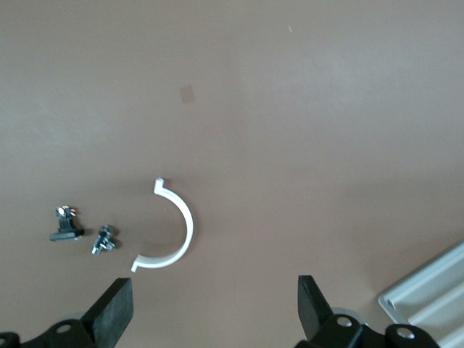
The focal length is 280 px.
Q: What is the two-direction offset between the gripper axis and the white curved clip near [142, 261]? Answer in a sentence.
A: In the gripper frame, pointing the fingers straight at the white curved clip near [142, 261] calls for a shift of 0.175 m to the left and 0.142 m down.
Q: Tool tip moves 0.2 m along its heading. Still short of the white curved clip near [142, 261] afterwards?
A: yep
